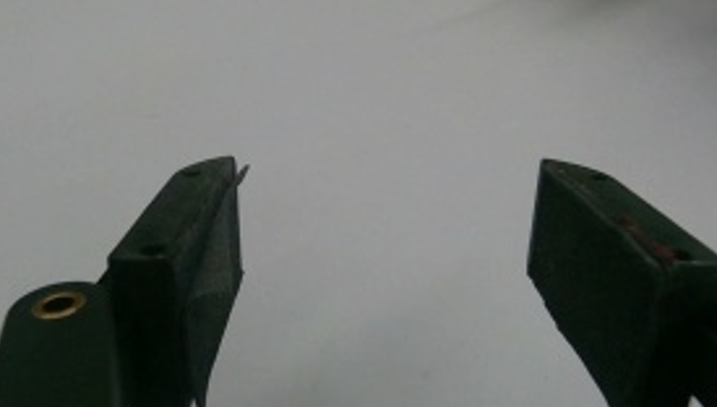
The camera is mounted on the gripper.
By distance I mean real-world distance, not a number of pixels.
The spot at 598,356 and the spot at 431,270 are 11 centimetres apart.
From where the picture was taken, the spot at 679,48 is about 31 centimetres away.
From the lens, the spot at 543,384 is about 17 centimetres away.
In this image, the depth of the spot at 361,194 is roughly 21 centimetres.
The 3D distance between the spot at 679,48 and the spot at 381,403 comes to 27 centimetres.
